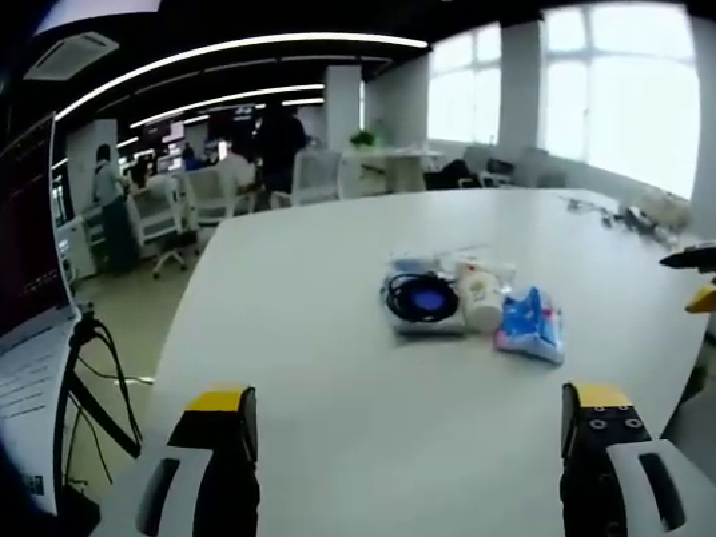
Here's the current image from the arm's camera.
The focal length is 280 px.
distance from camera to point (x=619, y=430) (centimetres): 5
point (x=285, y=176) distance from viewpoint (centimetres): 243
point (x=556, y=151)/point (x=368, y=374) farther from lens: point (x=556, y=151)
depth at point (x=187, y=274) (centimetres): 239
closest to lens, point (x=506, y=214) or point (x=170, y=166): point (x=506, y=214)
